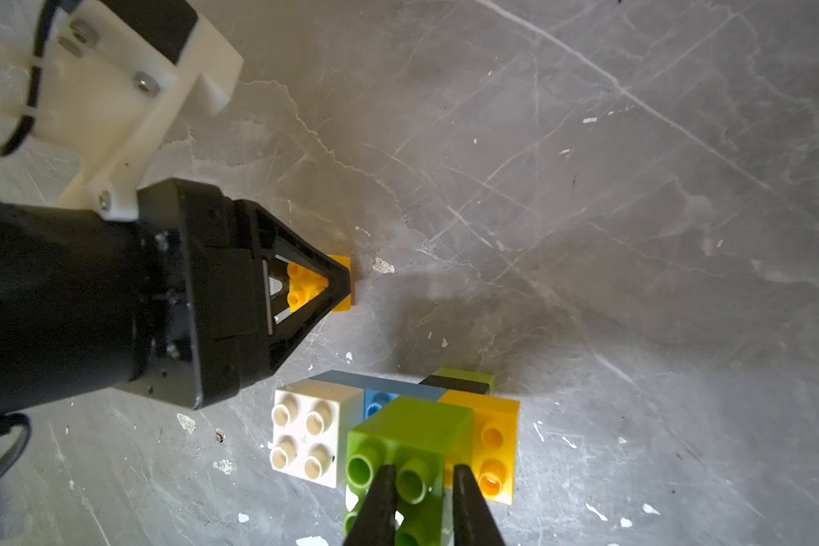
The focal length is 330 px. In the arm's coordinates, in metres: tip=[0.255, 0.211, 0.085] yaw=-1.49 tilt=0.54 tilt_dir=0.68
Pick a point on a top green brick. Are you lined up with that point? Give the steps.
Top green brick: at (411, 432)
Going straight down, the gripper lands at: (423, 481)
Offset right in the picture ≈ -0.002 m
Offset up in the picture ≈ 0.014 m
Picture right, in the arm's axes = (cos(yaw), sin(yaw)) = (cos(-1.49), sin(-1.49)) = (0.081, -0.997)
Picture up, in the arm's axes = (-sin(yaw), cos(yaw)) = (0.997, 0.081)
Move = offset right · picture right + offset up · picture up = -0.002 · (0.081, -0.997) + 0.014 · (0.997, 0.081) = (0.014, 0.003) m
New position = tip + move = (0.255, 0.211) + (0.014, 0.003) = (0.269, 0.214) m
Length of the move = √(0.014² + 0.003²) = 0.014 m
Lined up (within 0.02 m)? 0.014 < 0.02, so yes
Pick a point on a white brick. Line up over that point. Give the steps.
White brick: at (312, 437)
Going straight down, the gripper lands at: (423, 481)
Offset right in the picture ≈ -0.048 m
Offset up in the picture ≈ -0.001 m
Picture right, in the arm's axes = (cos(yaw), sin(yaw)) = (cos(-1.49), sin(-1.49)) = (0.081, -0.997)
Picture up, in the arm's axes = (-sin(yaw), cos(yaw)) = (0.997, 0.081)
Move = offset right · picture right + offset up · picture up = -0.048 · (0.081, -0.997) + (-0.001) · (0.997, 0.081) = (-0.005, 0.048) m
New position = tip + move = (0.255, 0.211) + (-0.005, 0.048) = (0.250, 0.259) m
Length of the move = √((-0.005)² + 0.048²) = 0.048 m
Lined up before moving (within 0.02 m)? 0.048 ≥ 0.02, so no
